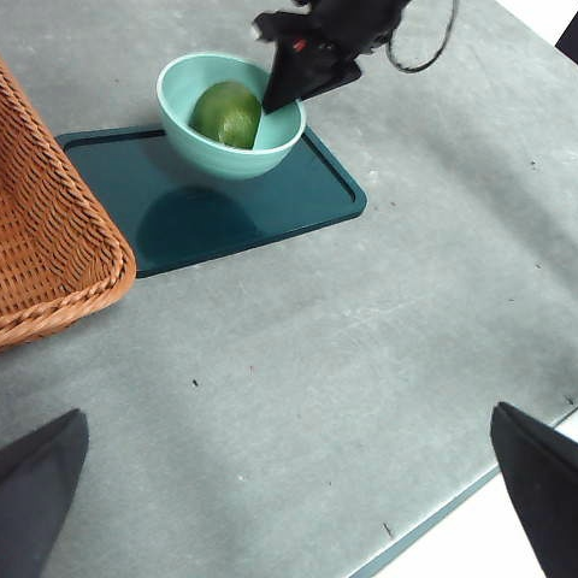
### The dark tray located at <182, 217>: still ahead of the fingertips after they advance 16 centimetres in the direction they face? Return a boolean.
true

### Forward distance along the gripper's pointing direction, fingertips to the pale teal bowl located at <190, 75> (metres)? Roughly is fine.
roughly 0.40 metres

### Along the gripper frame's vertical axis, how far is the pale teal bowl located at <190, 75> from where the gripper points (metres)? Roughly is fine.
up 0.08 metres

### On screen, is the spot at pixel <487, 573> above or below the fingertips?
below

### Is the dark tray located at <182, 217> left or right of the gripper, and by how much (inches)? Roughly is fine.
left 4 inches

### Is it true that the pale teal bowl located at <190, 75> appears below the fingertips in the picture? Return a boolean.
false

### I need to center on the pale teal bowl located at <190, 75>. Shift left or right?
left

